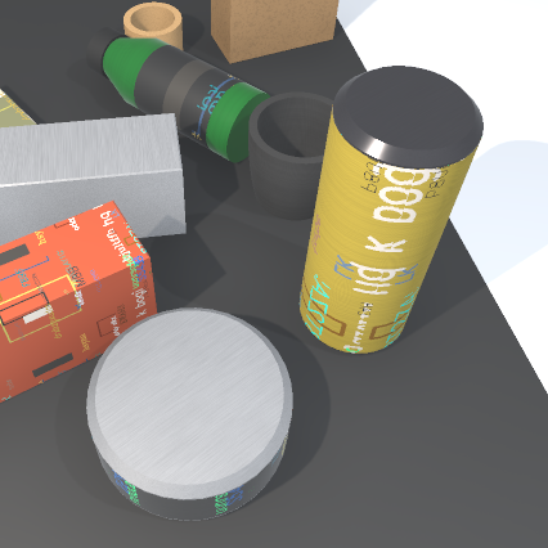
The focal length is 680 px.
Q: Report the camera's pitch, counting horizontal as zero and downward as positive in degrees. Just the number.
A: 54
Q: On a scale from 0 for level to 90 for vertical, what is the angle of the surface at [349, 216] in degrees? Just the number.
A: 90
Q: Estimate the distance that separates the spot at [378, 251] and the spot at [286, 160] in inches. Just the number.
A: 3.7
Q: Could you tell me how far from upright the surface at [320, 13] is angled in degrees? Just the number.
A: 0
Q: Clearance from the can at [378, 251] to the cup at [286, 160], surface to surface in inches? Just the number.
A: 1.2
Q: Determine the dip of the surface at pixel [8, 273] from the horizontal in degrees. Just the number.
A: 0
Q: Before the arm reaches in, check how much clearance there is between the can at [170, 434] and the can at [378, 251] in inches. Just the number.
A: 1.2
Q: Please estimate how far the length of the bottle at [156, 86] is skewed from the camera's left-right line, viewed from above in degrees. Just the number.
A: 36
